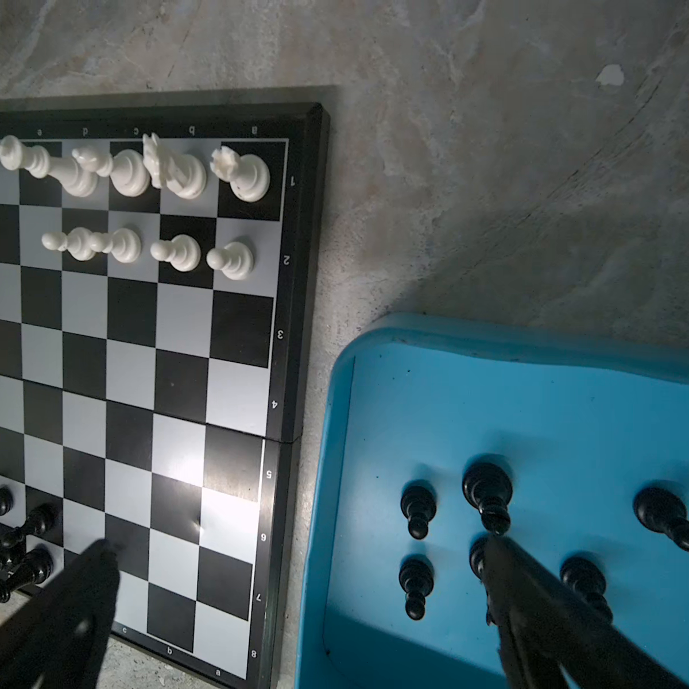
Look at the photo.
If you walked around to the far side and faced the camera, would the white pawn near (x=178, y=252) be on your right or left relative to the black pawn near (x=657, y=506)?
Right.

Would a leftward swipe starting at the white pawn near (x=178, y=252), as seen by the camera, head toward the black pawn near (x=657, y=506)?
No.

